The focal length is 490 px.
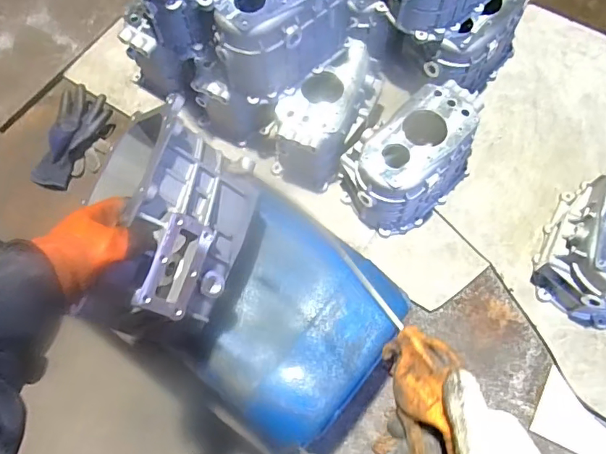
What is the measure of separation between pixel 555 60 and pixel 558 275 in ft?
1.791

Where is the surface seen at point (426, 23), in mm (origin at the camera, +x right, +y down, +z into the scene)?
(228, -376, 902)

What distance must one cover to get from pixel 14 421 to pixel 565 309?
857 mm

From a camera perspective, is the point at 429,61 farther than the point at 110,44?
No

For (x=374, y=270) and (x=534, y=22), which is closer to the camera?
(x=374, y=270)

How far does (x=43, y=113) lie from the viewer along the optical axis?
1.070 meters

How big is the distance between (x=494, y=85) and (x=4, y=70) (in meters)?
1.076

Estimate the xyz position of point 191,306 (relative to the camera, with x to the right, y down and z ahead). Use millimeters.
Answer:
(-130, 93, 571)

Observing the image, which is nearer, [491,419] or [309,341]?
[491,419]

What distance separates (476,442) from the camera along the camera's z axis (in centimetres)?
30.2

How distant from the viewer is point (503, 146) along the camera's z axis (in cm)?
101.7

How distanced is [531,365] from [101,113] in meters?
0.968

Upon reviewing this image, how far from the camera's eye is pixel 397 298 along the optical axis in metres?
0.730

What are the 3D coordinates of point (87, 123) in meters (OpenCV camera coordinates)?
(-0.445, -0.213, 1.008)

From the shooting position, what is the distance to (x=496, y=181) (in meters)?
0.988

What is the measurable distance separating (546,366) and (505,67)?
2.123 ft

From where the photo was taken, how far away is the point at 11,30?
1119 mm

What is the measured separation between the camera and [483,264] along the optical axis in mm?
925

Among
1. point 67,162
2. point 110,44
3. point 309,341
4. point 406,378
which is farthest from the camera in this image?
point 110,44

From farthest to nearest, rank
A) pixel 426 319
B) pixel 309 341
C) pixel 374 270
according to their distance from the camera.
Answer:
pixel 426 319 > pixel 374 270 > pixel 309 341

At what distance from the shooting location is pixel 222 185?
2.014 ft

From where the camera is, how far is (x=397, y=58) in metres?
1.093

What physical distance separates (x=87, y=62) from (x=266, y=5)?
53.8cm
